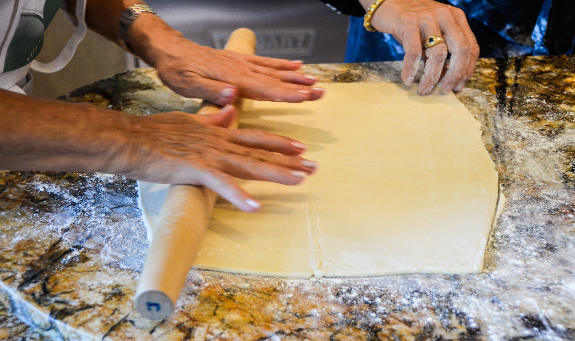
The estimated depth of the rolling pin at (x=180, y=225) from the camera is 64.2 centimeters.
